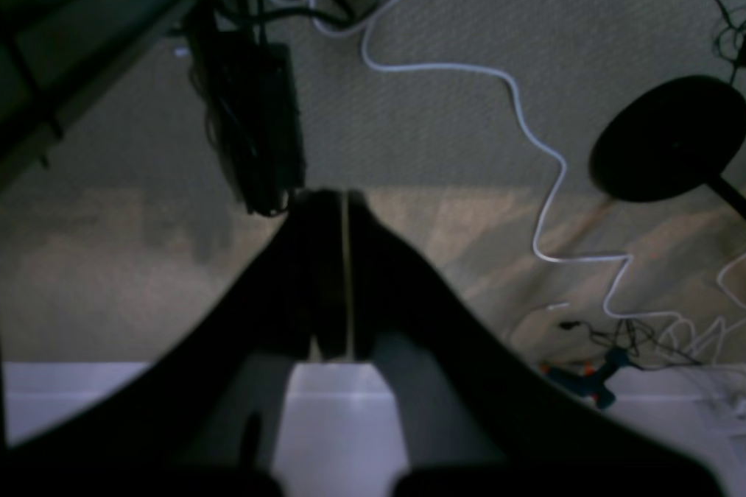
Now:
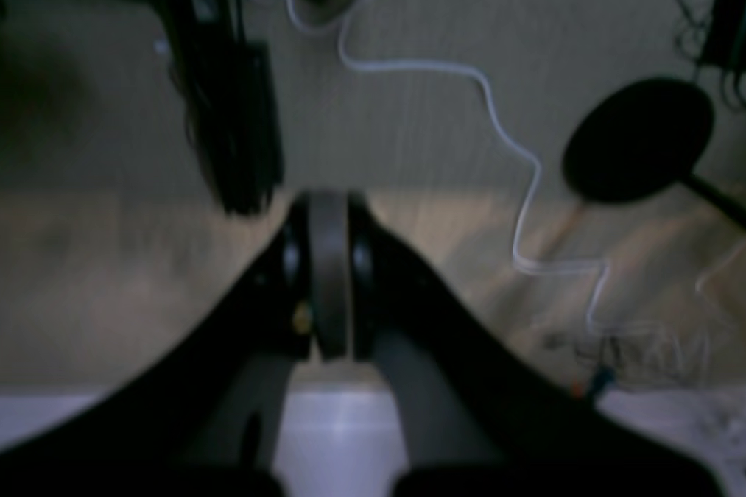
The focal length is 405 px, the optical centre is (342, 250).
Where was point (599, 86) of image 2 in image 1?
[633, 84]
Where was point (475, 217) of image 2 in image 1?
[496, 212]
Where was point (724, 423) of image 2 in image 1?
[733, 401]
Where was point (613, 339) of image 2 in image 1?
[628, 322]
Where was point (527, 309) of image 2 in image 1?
[544, 296]
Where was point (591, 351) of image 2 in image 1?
[607, 330]
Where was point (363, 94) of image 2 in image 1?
[386, 96]
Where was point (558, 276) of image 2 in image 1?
[577, 266]
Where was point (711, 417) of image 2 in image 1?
[721, 395]
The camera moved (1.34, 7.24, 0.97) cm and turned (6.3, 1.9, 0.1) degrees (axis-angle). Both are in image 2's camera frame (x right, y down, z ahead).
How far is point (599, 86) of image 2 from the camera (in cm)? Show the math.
Match in image 1: (633, 84)
Lens distortion: small
With the camera's turn undone = (633, 84) rotated by (-6.3, -1.9, -0.1) degrees = (603, 137)
Disparity in y = 137 − 86 = 51 px
Pixels from centre = 137 − 250 = -113 px
Depth = (focal length × move down − pixels from centre × move ahead) ÷ disparity = (405 × 7.24 − (-113) × 0.97) ÷ 51 = (2932.2 − (-109.61)) ÷ 51 = 3041.81 ÷ 51 = 59.6 cm
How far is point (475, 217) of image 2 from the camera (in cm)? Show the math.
Match in image 1: (496, 212)
Lens distortion: small
With the camera's turn undone = (496, 212) rotated by (-6.3, -1.9, -0.1) degrees = (480, 257)
Disparity in y = 257 − 217 = 40 px
Pixels from centre = 257 − 250 = 7 px
Depth = (focal length × move down − pixels from centre × move ahead) ÷ disparity = (405 × 7.24 − 7 × 0.97) ÷ 40 = (2932.2 − 6.79) ÷ 40 = 2925.41 ÷ 40 = 73.1 cm
